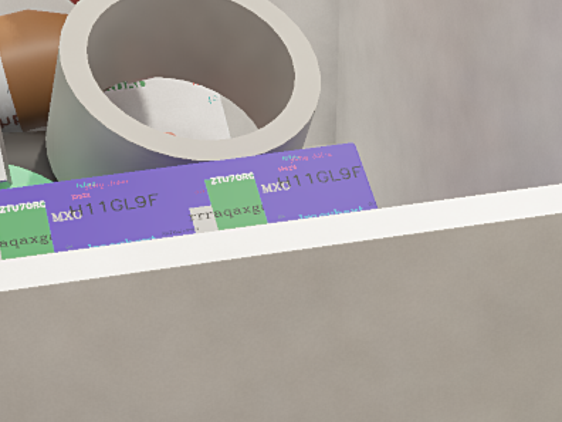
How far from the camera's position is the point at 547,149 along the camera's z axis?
0.585 metres

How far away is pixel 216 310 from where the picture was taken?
436 millimetres

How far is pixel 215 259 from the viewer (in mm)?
428

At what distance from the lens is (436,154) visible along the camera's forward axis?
2.343 feet
